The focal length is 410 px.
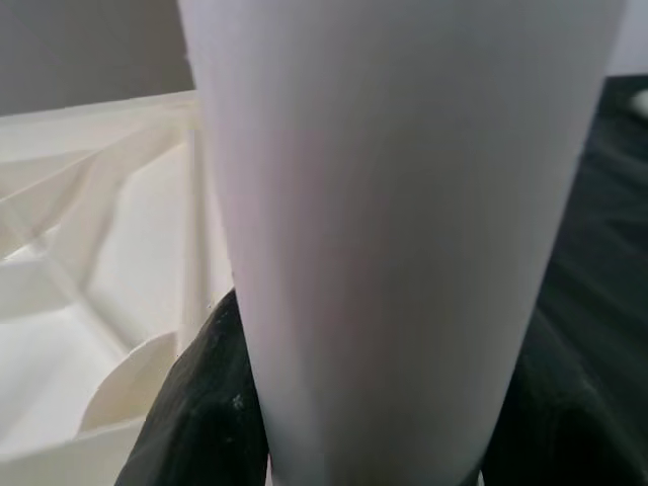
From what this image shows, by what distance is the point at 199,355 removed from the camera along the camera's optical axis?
64 mm

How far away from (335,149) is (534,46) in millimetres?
22

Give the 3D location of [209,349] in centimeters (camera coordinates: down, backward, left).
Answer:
(1.8, -6.4, 1.8)

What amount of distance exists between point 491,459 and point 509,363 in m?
0.018

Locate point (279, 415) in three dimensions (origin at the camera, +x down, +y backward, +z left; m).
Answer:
(0.027, -0.061, 0.007)

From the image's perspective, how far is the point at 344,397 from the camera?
0.054 m

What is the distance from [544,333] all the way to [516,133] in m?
0.035

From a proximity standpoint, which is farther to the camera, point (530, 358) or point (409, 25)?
point (530, 358)

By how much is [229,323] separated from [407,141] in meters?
0.043

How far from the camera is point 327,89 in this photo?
4.2 centimetres

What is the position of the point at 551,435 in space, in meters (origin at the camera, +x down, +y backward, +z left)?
(0.028, -0.056, -0.032)

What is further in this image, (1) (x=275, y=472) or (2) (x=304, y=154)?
(1) (x=275, y=472)

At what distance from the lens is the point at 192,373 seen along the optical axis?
0.199 ft

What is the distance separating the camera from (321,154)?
4.5 cm

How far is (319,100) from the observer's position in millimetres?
43

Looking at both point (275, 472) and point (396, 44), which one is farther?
point (275, 472)

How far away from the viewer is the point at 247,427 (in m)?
0.060

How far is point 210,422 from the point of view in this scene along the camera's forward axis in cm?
5.5

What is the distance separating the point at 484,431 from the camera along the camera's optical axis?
0.195 feet

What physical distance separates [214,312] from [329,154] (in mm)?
43
